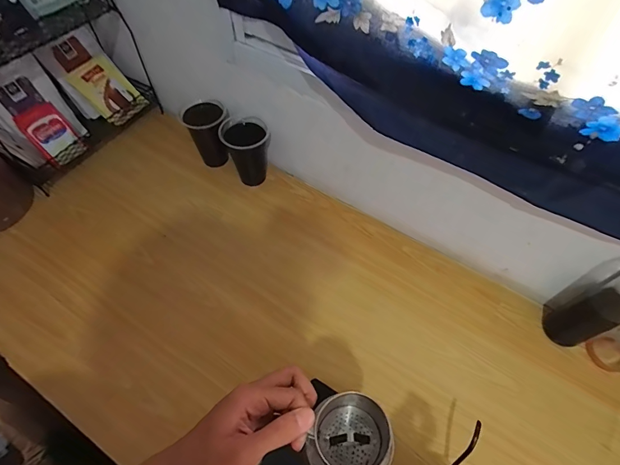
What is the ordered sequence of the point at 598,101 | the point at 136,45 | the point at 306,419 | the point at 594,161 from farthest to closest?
the point at 136,45, the point at 594,161, the point at 598,101, the point at 306,419

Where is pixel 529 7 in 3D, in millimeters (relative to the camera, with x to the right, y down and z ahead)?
(196, -201, 329)

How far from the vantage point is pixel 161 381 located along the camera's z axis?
0.553 metres

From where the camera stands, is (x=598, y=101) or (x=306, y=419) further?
(x=598, y=101)

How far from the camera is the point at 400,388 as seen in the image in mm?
523

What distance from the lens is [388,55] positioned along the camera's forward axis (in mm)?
450

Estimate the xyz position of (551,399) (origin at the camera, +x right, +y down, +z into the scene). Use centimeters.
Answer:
(36.1, 25.0, 51.9)

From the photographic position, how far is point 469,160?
0.480m

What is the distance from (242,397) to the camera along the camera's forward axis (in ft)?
0.991

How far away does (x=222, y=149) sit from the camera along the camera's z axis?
755mm

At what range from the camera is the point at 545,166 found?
442 mm

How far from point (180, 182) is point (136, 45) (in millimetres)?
299

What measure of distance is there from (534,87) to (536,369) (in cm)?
41.7

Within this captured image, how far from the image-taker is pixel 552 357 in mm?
555

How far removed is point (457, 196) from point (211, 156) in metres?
0.481

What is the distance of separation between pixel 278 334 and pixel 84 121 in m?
0.609

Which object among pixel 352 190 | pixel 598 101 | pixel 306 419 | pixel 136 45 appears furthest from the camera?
pixel 136 45

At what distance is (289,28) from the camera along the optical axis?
0.458 m

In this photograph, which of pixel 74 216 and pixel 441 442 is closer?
pixel 441 442

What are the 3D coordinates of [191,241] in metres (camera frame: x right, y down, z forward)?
(-0.204, 0.017, 0.631)

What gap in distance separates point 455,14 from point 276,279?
431mm

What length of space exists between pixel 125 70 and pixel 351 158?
55.2cm

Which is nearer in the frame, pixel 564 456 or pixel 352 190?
pixel 564 456
